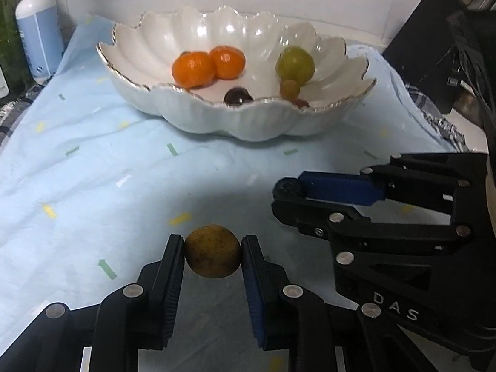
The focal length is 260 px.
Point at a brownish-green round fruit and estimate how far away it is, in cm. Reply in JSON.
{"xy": [211, 248], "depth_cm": 11.3}
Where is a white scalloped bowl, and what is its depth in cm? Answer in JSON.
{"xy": [143, 52], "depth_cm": 29.1}
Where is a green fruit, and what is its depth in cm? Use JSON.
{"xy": [294, 64], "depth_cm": 27.0}
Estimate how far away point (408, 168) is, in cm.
12.7
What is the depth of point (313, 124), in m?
0.187
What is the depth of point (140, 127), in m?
0.234
